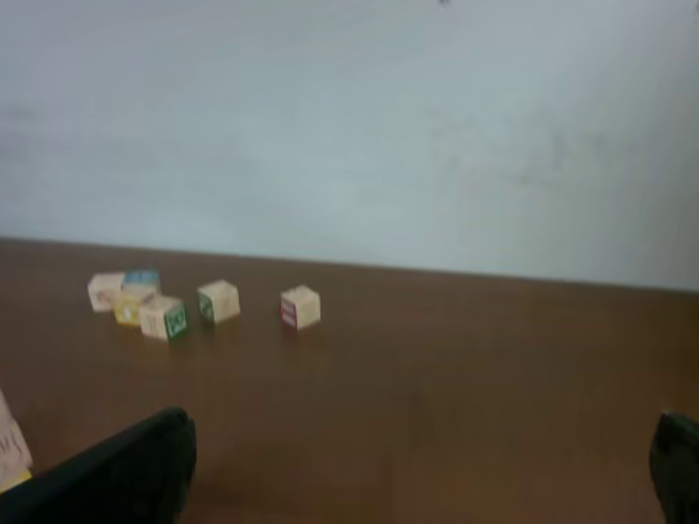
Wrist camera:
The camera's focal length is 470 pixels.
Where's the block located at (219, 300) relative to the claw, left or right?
left
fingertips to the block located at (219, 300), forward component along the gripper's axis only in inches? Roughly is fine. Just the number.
14
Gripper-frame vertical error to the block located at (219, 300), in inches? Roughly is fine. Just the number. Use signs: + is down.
7
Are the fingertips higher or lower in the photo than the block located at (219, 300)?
lower
